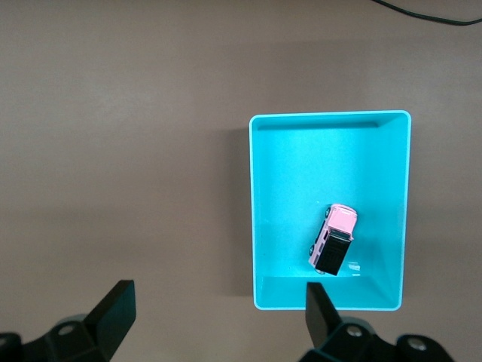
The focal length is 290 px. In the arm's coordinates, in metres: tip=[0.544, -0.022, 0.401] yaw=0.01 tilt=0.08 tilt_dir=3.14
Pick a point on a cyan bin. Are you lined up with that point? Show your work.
Cyan bin: at (255, 211)
Spot straight below the gripper: (251, 191)
Error right in the picture: about 0.009 m
Error up in the picture: about -0.020 m
Picture right, in the arm's axes = (cos(yaw), sin(yaw)) = (cos(0.01), sin(0.01)) = (1.000, 0.010)
Picture up, in the arm's axes = (-sin(yaw), cos(yaw)) = (-0.010, 1.000)
Move = error right * picture right + error up * picture up = 0.009 * (1.000, 0.010) + (-0.020) * (-0.010, 1.000) = (0.009, -0.020) m
Target = tip + move = (0.544, -0.022) + (0.009, -0.020) = (0.553, -0.042) m
Distance to move = sqrt(0.009^2 + (-0.020)^2) = 0.022 m
Lined up (within 0.02 m)? 0.022 >= 0.02, so no
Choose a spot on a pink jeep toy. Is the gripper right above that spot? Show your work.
Pink jeep toy: at (334, 237)
Spot straight below the gripper: (251, 191)
Error right in the picture: about 0.139 m
Error up in the picture: about -0.070 m
Picture right, in the arm's axes = (cos(yaw), sin(yaw)) = (cos(0.01), sin(0.01)) = (1.000, 0.010)
Picture up, in the arm's axes = (-sin(yaw), cos(yaw)) = (-0.010, 1.000)
Move = error right * picture right + error up * picture up = 0.139 * (1.000, 0.010) + (-0.070) * (-0.010, 1.000) = (0.140, -0.069) m
Target = tip + move = (0.544, -0.022) + (0.140, -0.069) = (0.684, -0.091) m
Distance to move = sqrt(0.140^2 + (-0.069)^2) = 0.156 m
Lined up (within 0.02 m)? 0.156 >= 0.02, so no
